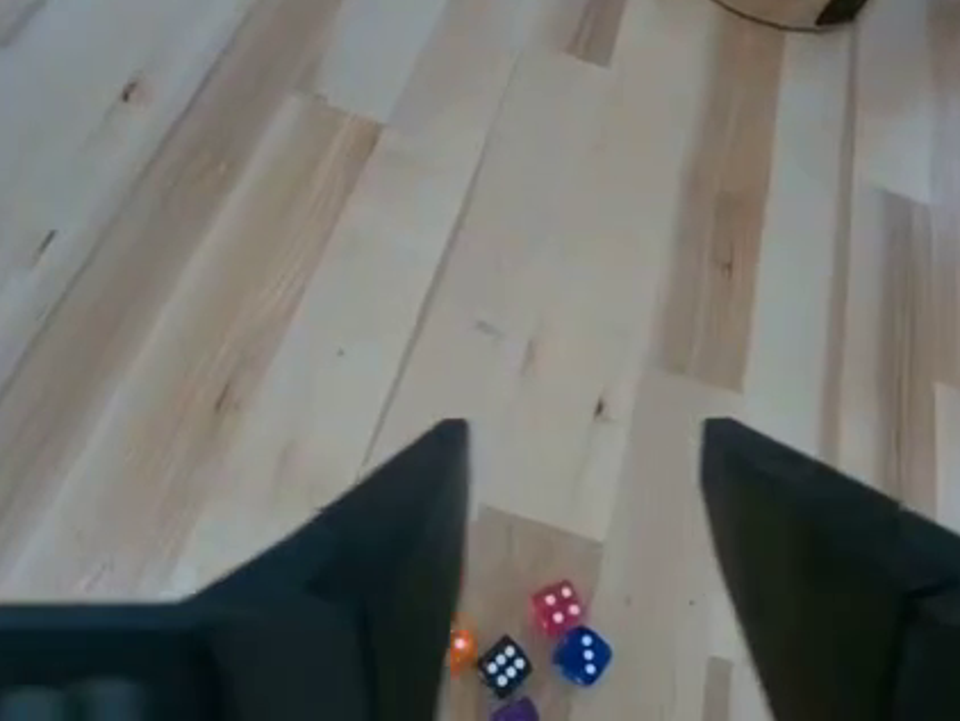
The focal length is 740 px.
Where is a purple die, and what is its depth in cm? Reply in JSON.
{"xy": [581, 653], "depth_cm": 23.0}
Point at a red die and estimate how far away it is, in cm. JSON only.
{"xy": [556, 599], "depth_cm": 23.6}
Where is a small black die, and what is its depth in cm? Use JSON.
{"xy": [506, 665], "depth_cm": 22.4}
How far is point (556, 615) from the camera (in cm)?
23.4
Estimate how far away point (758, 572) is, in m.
0.088
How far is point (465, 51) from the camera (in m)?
0.353
